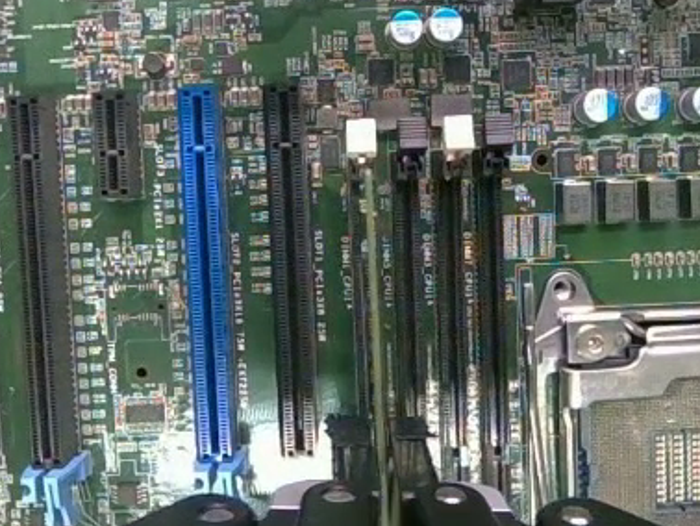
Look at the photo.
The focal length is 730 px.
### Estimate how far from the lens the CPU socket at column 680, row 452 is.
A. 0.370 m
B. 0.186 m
B.

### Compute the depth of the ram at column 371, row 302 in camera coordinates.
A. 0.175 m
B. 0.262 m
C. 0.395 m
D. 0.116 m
A.

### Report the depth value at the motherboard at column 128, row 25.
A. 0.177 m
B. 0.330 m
A.

